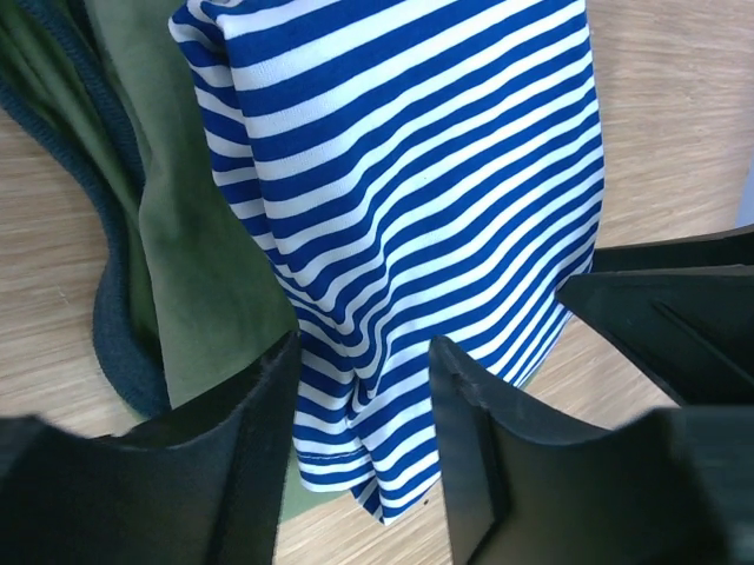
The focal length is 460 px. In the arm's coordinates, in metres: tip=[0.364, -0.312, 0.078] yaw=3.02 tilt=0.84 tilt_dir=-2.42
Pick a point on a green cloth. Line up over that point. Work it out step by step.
Green cloth: pixel (224, 308)
Where the gripper would land: (367, 341)
Offset right in the image ≈ -0.036 m
Offset up in the image ≈ 0.011 m
Image right, in the arm's axes = (cos(yaw), sin(yaw)) = (cos(3.02), sin(3.02)) = (-0.993, 0.121)
Image up, in the arm's axes = (-sin(yaw), cos(yaw)) = (-0.121, -0.993)
Move = offset right · image right + offset up · image up = -0.036 · (-0.993, 0.121) + 0.011 · (-0.121, -0.993) = (0.034, -0.015) m
New position = tip + move = (0.364, -0.312) + (0.034, -0.015) = (0.398, -0.327) m
Length of the move = √(0.034² + (-0.015)²) = 0.037 m
Lined up to begin with (within 0.02 m)? 0.037 ≥ 0.02, so no
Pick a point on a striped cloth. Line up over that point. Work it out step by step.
Striped cloth: pixel (407, 146)
Where the gripper would land: (367, 341)
Offset right in the image ≈ 0.008 m
Offset up in the image ≈ 0.060 m
Image right, in the arm's axes = (cos(yaw), sin(yaw)) = (cos(3.02), sin(3.02)) = (-0.993, 0.121)
Image up, in the arm's axes = (-sin(yaw), cos(yaw)) = (-0.121, -0.993)
Move = offset right · image right + offset up · image up = 0.008 · (-0.993, 0.121) + 0.060 · (-0.121, -0.993) = (-0.015, -0.059) m
New position = tip + move = (0.364, -0.312) + (-0.015, -0.059) = (0.349, -0.371) m
Length of the move = √((-0.015)² + (-0.059)²) = 0.061 m
Lined up to begin with (within 0.02 m)? 0.061 ≥ 0.02, so no
